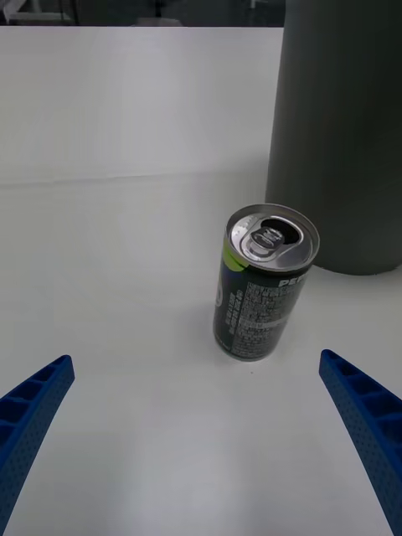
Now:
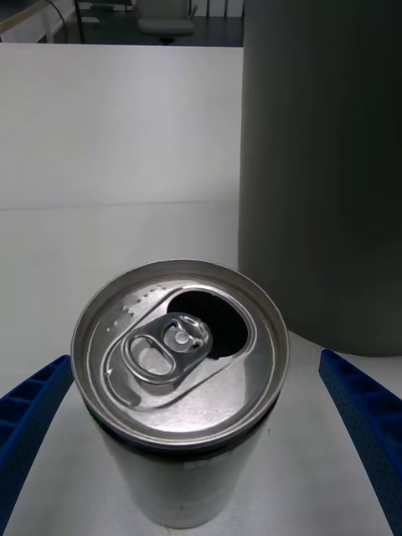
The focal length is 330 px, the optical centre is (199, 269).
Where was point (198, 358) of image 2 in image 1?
[278, 244]
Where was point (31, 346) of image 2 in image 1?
[135, 272]
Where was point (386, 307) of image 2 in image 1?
[366, 238]
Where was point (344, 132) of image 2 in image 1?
[343, 133]
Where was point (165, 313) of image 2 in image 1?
[259, 227]
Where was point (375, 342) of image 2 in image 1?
[359, 263]
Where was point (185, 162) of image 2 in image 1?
[214, 140]
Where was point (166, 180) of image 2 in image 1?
[201, 156]
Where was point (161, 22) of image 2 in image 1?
out of view
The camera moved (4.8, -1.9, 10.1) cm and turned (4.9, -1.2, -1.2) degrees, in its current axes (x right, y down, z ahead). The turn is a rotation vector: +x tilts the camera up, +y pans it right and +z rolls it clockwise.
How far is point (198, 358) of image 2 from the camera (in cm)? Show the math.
In image 1: (278, 244)
Lens distortion: small
Corrected for the turn = (278, 244) rotated by (-4.9, 1.2, 1.2) degrees = (285, 274)
Disparity in x = 285 - 198 = 87 px
Pixels from centre = 285 - 199 = 86 px
Depth = (focal length * move right - pixels from centre * move ahead) / disparity = (330 * 4.8 - 86 * 10.1) / 87 = (1584 - 868.6) / 87 = 715.4 / 87 = 8.2 cm
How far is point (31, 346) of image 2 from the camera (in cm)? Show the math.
In image 1: (135, 272)
Lens distortion: small
Corrected for the turn = (135, 272) rotated by (-4.9, 1.2, 1.2) degrees = (142, 299)
Disparity in x = 142 - 31 = 111 px
Pixels from centre = 142 - 199 = -57 px
Depth = (focal length * move right - pixels from centre * move ahead) / disparity = (330 * 4.8 - (-57) * 10.1) / 111 = (1584 - (-575.7)) / 111 = 2159.7 / 111 = 19.5 cm
